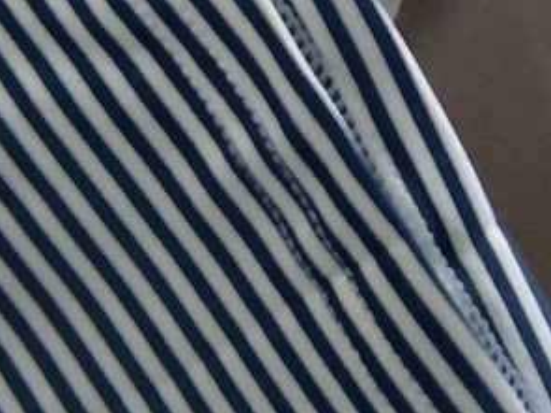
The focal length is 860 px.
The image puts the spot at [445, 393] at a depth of 152 millimetres.
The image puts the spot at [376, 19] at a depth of 148 millimetres.
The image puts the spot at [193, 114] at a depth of 153 millimetres.
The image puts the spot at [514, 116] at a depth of 162 millimetres.
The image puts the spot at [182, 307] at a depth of 155 millimetres.
